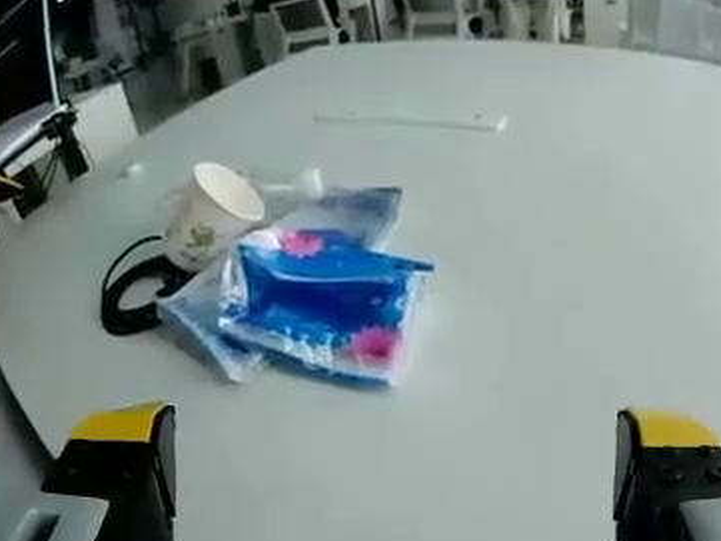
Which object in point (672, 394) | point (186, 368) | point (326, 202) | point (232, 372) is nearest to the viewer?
point (672, 394)

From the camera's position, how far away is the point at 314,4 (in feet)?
8.656

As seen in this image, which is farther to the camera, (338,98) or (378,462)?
(338,98)

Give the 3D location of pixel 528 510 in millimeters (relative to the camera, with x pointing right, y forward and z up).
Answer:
(81, 176, -123)

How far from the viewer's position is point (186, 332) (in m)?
0.291

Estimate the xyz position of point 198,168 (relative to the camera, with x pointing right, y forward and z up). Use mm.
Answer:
(-136, 328, 82)

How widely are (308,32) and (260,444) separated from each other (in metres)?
3.231

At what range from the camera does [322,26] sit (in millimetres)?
2765

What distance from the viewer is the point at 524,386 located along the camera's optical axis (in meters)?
0.233

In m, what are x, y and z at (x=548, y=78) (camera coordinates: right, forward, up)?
(0.333, 0.642, 0.337)

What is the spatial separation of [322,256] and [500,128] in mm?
324

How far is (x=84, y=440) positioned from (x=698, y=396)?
0.294m

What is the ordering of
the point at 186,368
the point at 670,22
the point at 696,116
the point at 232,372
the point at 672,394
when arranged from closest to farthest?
the point at 672,394, the point at 232,372, the point at 186,368, the point at 696,116, the point at 670,22

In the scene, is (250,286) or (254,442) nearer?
(254,442)

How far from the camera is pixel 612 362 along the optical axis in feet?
0.747

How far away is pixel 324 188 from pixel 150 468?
371 millimetres

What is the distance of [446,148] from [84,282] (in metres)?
0.453

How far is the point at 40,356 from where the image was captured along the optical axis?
12.62 inches

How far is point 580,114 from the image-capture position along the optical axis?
0.506 metres

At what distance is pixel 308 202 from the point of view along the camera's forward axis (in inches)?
16.46

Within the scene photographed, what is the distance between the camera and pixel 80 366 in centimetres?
30.5

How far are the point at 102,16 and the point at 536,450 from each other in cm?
570.6

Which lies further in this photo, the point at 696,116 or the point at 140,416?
the point at 696,116
